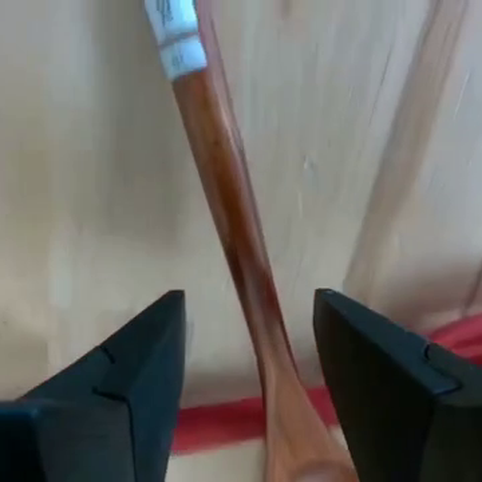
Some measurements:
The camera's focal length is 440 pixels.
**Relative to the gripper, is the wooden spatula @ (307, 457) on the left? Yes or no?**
No

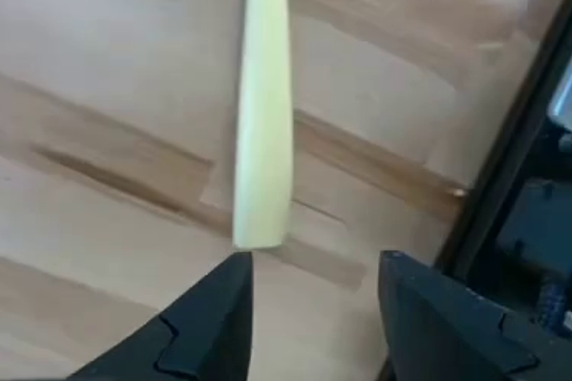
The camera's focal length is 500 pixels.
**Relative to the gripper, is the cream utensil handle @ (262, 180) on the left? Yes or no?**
Yes

